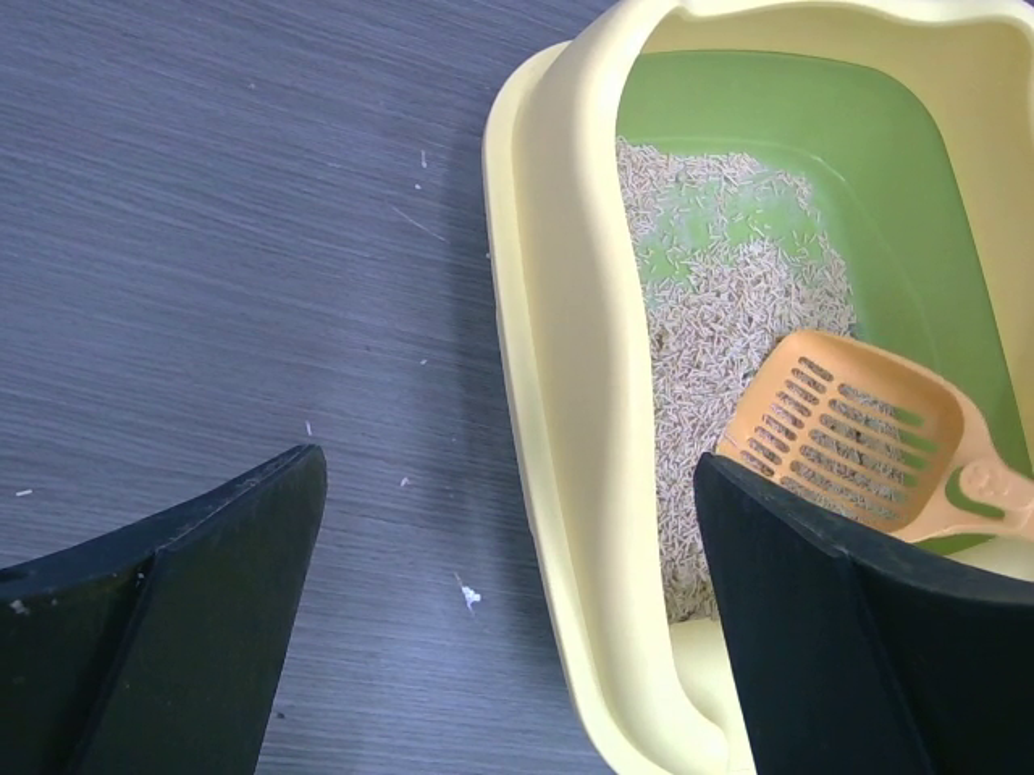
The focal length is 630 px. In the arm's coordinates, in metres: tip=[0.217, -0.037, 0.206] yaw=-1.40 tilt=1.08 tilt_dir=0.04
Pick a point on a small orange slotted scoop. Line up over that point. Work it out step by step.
Small orange slotted scoop: pixel (842, 420)
Going straight down, the gripper lands at: (423, 487)
Gap right in the picture ≈ 0.247 m
Gap up in the picture ≈ 0.043 m
Picture right, in the arm's axes = (cos(yaw), sin(yaw)) = (cos(-1.40), sin(-1.40)) = (0.170, -0.985)
Picture up, in the arm's axes = (-sin(yaw), cos(yaw)) = (0.985, 0.170)
Move = gap right × picture right + gap up × picture up = 0.247 × (0.170, -0.985) + 0.043 × (0.985, 0.170) = (0.084, -0.236) m
New position = tip + move = (0.217, -0.037) + (0.084, -0.236) = (0.301, -0.273) m
Length of the move = √(0.084² + (-0.236)²) = 0.251 m
Lined up before moving (within 0.02 m)? 0.251 ≥ 0.02, so no
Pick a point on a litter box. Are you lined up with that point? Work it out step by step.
Litter box: pixel (895, 104)
Going straight down, the gripper lands at: (423, 487)
Gap right in the picture ≈ 0.244 m
Gap up in the picture ≈ 0.212 m
Picture right, in the arm's axes = (cos(yaw), sin(yaw)) = (cos(-1.40), sin(-1.40)) = (0.170, -0.985)
Picture up, in the arm's axes = (-sin(yaw), cos(yaw)) = (0.985, 0.170)
Move = gap right × picture right + gap up × picture up = 0.244 × (0.170, -0.985) + 0.212 × (0.985, 0.170) = (0.250, -0.204) m
New position = tip + move = (0.217, -0.037) + (0.250, -0.204) = (0.467, -0.241) m
Length of the move = √(0.250² + (-0.204)²) = 0.323 m
Lined up (within 0.02 m)? 0.323 ≥ 0.02, so no
